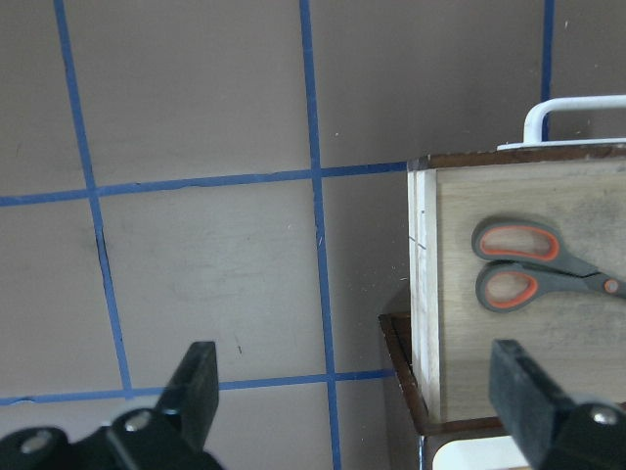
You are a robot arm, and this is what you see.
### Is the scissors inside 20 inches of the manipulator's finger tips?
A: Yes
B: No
A

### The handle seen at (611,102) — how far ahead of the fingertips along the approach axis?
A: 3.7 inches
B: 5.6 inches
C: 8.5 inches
C

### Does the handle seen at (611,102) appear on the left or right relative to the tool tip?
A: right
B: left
A

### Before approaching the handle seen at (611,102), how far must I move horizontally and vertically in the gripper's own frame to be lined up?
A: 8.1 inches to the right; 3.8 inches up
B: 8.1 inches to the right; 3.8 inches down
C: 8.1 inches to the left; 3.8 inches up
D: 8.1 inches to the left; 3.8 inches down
A

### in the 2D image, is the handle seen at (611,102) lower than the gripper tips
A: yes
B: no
B

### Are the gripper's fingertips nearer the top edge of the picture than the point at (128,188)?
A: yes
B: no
B

